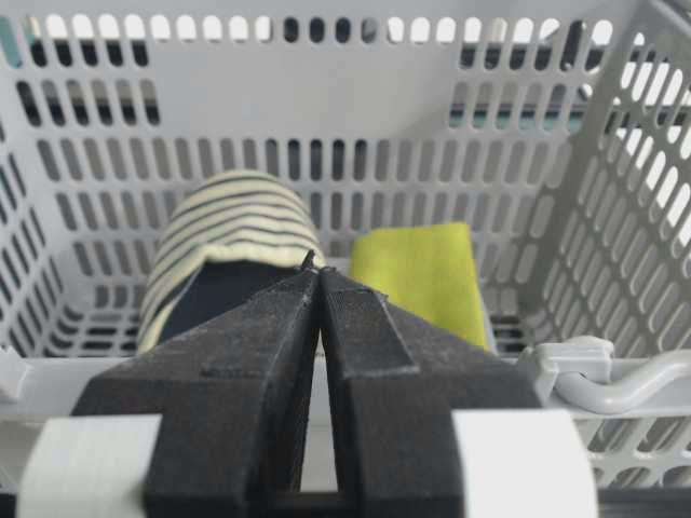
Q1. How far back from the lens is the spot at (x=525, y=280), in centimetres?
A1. 53.0 centimetres

